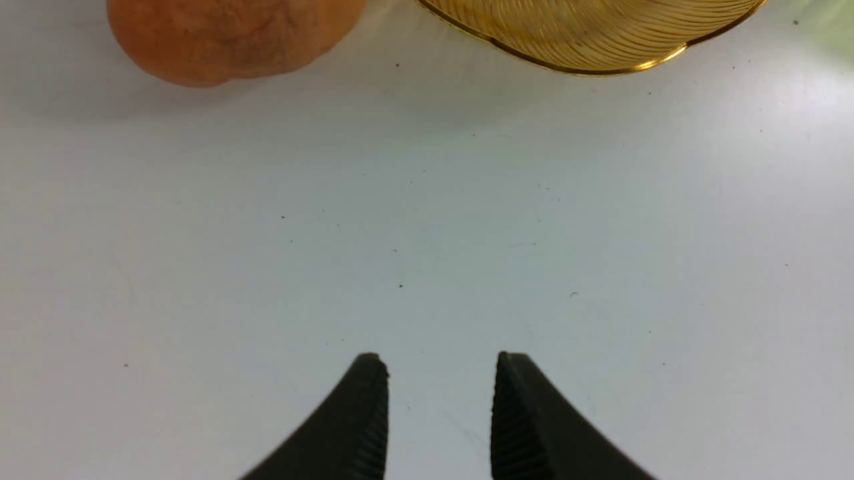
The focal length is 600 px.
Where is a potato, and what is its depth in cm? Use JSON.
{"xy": [233, 33], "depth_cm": 21.0}
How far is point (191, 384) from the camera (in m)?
0.249
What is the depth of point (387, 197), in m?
0.275
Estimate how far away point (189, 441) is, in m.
0.248
